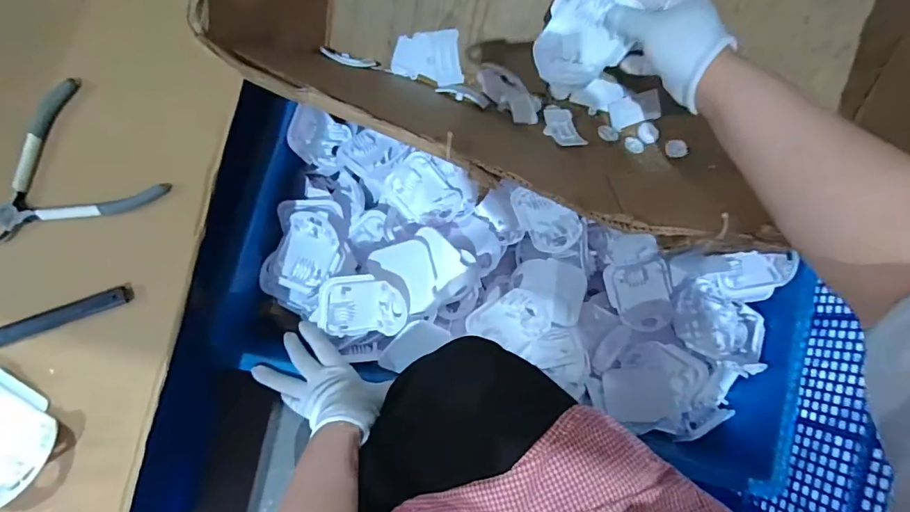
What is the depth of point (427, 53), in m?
0.58
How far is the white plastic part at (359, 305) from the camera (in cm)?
59.6
